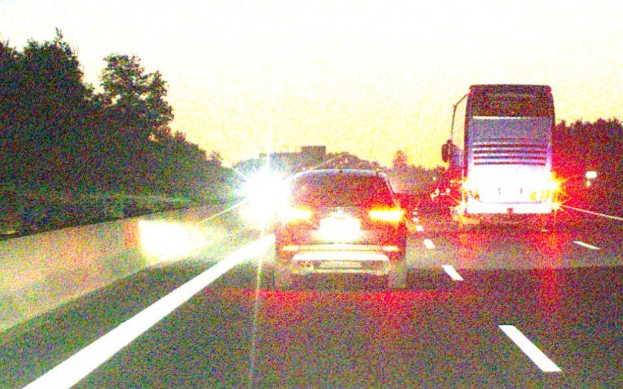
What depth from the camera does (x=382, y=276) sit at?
33100 mm

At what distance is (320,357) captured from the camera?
2233cm

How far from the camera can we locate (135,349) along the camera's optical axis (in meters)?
22.9

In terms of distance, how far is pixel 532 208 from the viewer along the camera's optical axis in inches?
2803

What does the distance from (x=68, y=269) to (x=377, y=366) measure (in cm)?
910

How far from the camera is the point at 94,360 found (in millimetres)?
21504

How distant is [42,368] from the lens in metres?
20.6

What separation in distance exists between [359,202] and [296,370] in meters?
12.3

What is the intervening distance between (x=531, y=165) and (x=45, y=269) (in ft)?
145

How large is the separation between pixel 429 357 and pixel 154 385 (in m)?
4.02

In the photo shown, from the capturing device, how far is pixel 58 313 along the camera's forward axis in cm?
2739

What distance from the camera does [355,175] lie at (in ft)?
110

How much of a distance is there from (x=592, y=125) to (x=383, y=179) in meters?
38.1

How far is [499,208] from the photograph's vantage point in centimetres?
7126

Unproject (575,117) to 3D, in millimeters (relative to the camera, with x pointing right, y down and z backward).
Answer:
(7120, -2075, -71189)

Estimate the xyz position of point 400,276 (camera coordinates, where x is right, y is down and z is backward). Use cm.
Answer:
(112, 104, -3332)

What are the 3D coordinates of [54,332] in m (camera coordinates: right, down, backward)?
(-2.46, 1.31, -25.33)

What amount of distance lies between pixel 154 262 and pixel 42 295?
12.8 metres
